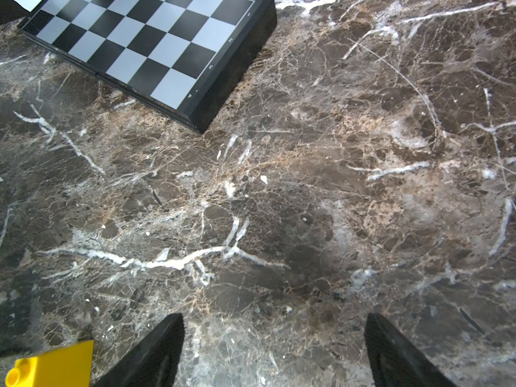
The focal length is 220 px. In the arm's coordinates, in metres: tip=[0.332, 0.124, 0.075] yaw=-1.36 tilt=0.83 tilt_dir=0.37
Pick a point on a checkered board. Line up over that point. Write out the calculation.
Checkered board: at (153, 43)
Where the gripper would land: (289, 307)
Offset right in the picture ~ -0.127 m
Offset up in the picture ~ 0.222 m
Picture right, in the arm's axes = (cos(yaw), sin(yaw)) = (cos(-1.36), sin(-1.36)) = (0.209, -0.978)
Picture up, in the arm's axes = (-sin(yaw), cos(yaw)) = (0.978, 0.209)
Move = offset right * picture right + offset up * picture up = -0.127 * (0.209, -0.978) + 0.222 * (0.978, 0.209) = (0.191, 0.171) m
Goal = tip + move = (0.332, 0.124) + (0.191, 0.171) = (0.523, 0.295) m
Length of the move = sqrt(0.191**2 + 0.171**2) = 0.256 m
Lined up before the move (within 0.02 m)? 0.256 >= 0.02, so no
